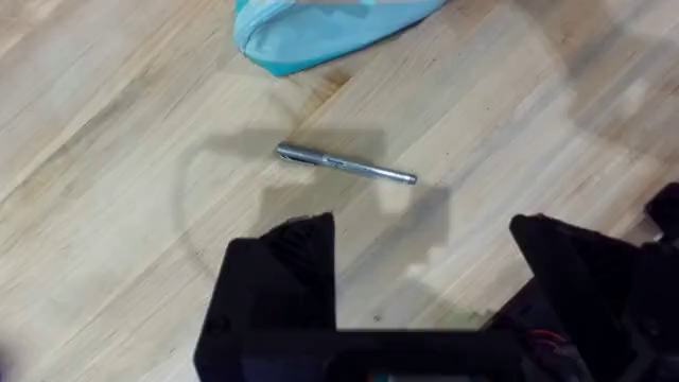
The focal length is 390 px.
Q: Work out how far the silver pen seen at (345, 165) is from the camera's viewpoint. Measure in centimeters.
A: 38
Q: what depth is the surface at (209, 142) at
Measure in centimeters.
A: 38
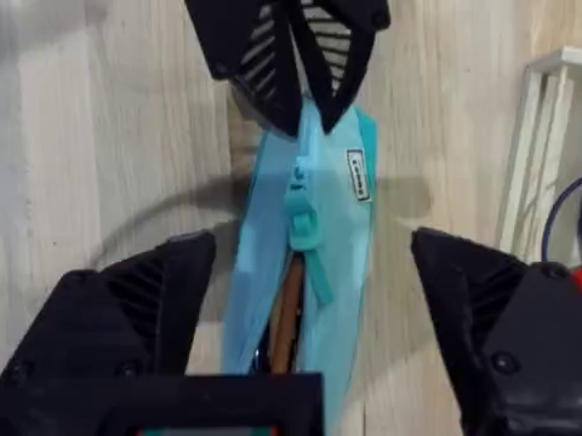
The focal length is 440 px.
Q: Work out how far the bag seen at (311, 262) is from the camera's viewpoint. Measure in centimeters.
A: 22
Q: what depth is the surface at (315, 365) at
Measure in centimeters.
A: 24
